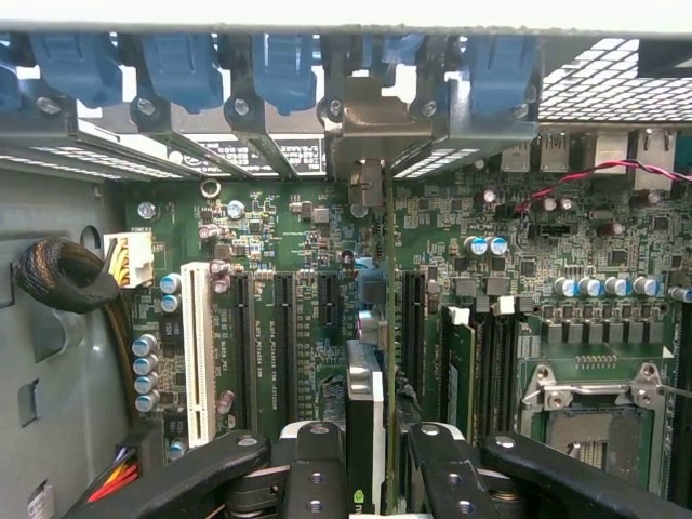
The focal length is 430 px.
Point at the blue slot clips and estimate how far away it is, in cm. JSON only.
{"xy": [280, 70], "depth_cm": 7.9}
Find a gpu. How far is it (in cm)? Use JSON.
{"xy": [366, 416], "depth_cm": 13.1}
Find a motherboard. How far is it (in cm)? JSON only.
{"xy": [291, 280], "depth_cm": 20.3}
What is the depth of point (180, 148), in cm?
11.5
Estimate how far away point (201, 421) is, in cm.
19.7
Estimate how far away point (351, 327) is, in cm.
20.8
